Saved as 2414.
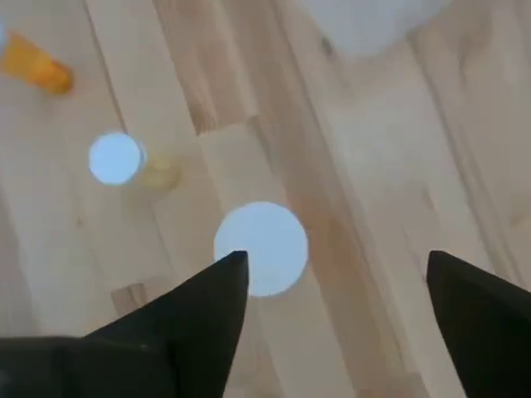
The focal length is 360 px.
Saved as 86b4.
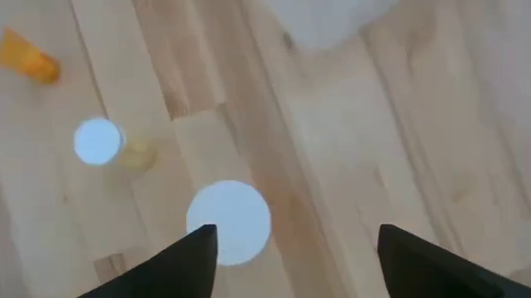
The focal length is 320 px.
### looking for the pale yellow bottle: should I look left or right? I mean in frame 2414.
Left.

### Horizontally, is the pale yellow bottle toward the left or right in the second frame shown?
Left.

